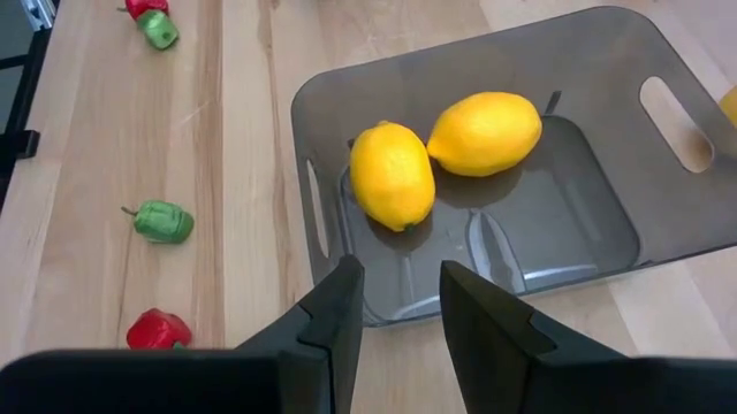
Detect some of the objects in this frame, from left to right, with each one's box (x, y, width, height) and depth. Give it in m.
1. green pepper: [121, 200, 74, 44], 0.251 m
2. red pepper: [127, 308, 65, 42], 0.216 m
3. green pepper: [136, 9, 42, 40], 0.340 m
4. yellow lemon: [350, 121, 85, 111], 0.209 m
5. yellow lemon: [427, 92, 115, 85], 0.215 m

